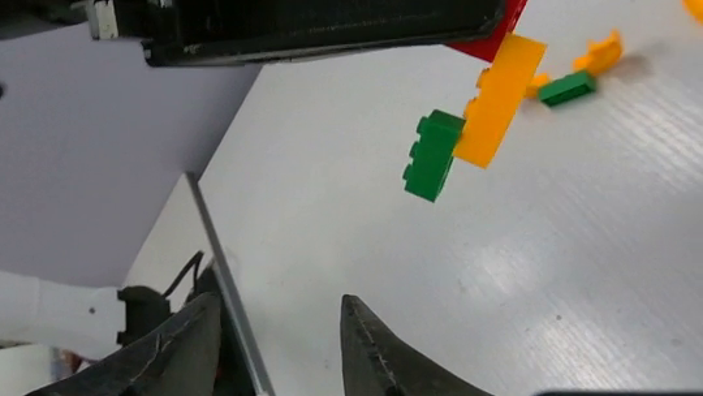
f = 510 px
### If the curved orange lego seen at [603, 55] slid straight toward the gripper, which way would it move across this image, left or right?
Left

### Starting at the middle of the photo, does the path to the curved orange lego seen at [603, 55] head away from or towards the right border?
Towards

